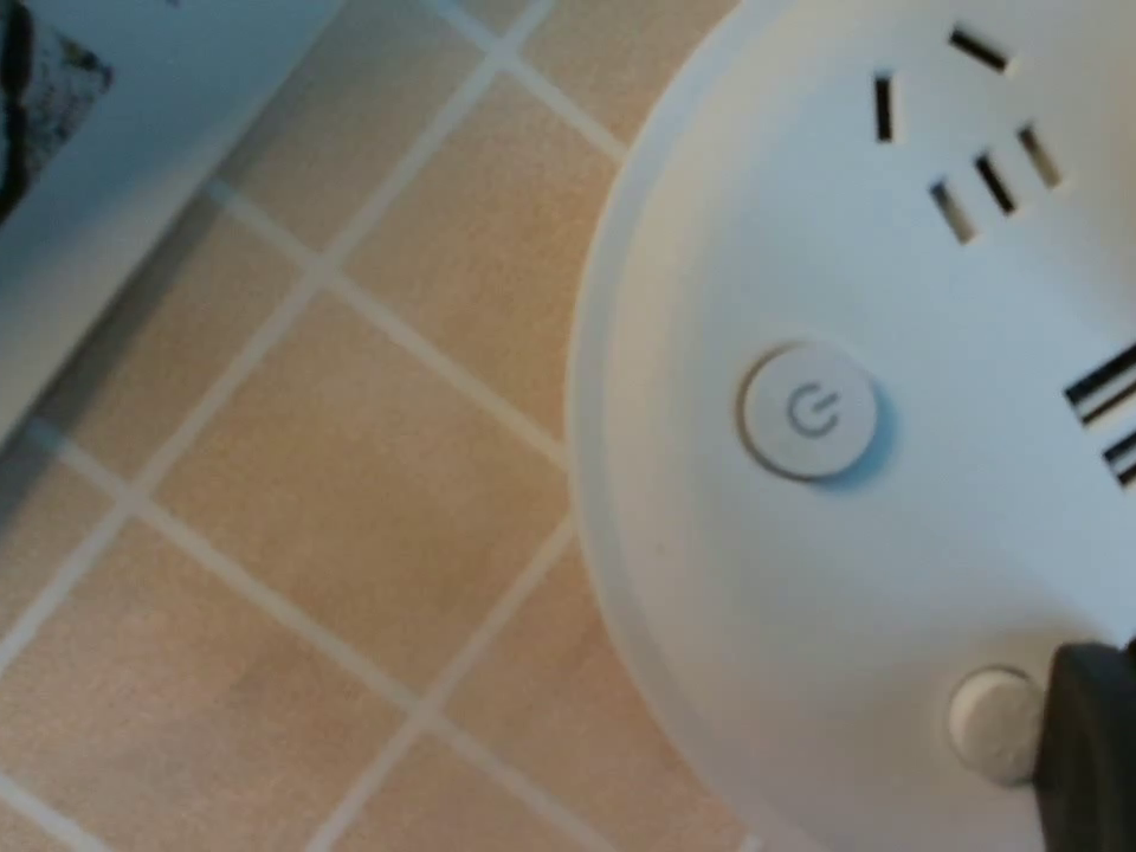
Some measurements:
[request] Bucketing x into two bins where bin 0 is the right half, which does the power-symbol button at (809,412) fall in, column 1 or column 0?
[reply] column 0
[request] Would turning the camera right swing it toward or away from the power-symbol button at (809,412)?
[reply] toward
